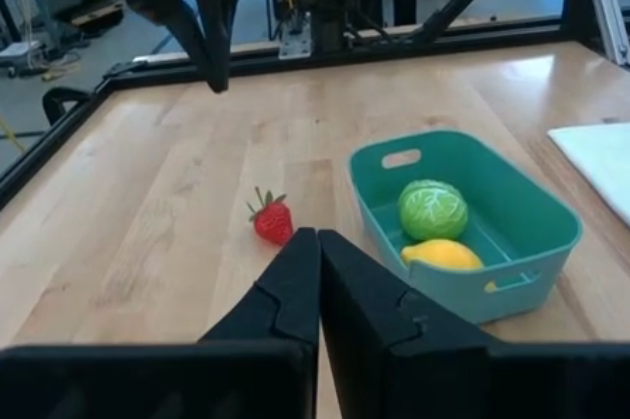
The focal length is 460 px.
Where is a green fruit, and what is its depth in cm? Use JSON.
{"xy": [431, 203], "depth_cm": 32.4}
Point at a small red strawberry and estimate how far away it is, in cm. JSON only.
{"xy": [270, 219], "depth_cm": 36.8}
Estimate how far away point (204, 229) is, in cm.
40.6
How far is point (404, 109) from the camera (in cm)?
55.5
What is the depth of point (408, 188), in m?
0.348
